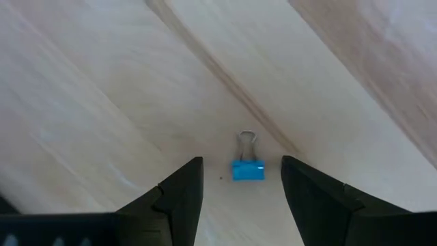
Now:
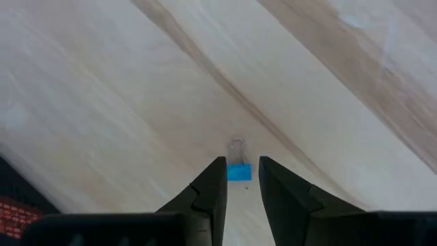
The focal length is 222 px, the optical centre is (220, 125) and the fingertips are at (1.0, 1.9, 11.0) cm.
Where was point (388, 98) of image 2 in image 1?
[390, 80]
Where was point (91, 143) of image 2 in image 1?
[41, 119]
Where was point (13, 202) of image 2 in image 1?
out of view
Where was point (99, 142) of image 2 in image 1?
[51, 118]
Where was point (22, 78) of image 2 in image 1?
out of view
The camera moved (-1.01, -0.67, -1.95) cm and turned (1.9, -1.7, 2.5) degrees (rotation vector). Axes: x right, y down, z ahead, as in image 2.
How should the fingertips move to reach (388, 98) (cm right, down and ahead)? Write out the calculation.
Match in image 1: (390, 80)
Lens distortion: small
Corrected for the turn = (390, 80) rotated by (-1.9, 1.7, -2.5) degrees = (397, 79)
Disparity in y = 79 − 98 = -19 px
Pixels from centre = 79 − 125 = -46 px
Depth = (focal length × move down − pixels from centre × move ahead) ÷ disparity = (222 × (-0.67) − (-46) × (-1.95)) ÷ (-19) = (-148.74 − 89.7) ÷ (-19) = -238.44 ÷ (-19) = 12.5 cm
Right of the camera ≈ 9.6 cm
Down from the camera ≈ -1.5 cm
Offset = (right, down, depth) − fingertips = (9.6, -1.5, 12.5) − (1.0, 1.9, 11.0) = (8.6, -3.4, 1.5) cm
Between the fingers? no
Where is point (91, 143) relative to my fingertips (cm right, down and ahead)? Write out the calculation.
Match in image 1: (41, 119)
Lens distortion: small
Corrected for the turn = (41, 119) rotated by (-1.9, 1.7, -2.5) degrees = (52, 134)
Disparity in x = 52 − 91 = -39 px
Pixels from centre = 52 − 220 = -168 px
Depth = (focal length × move right − pixels from centre × move ahead) ÷ disparity = (222 × (-1.01) − (-168) × (-1.95)) ÷ (-39) = (-224.22 − 327.6) ÷ (-39) = -551.82 ÷ (-39) = 14.1 cm
Right of the camera = (x − centre x) × depth ÷ focal length = (91 − 220) × 14.1 ÷ 222 = -8.2 cm
Down from the camera = (y − centre y) × depth ÷ focal length = (143 − 125) × 14.1 ÷ 222 = 1.1 cm
Offset = (right, down, depth) − fingertips = (-8.2, 1.1, 14.1) − (1.0, 1.9, 11.0) = (-9.2, -0.8, 3.1) cm
Between the fingers? no
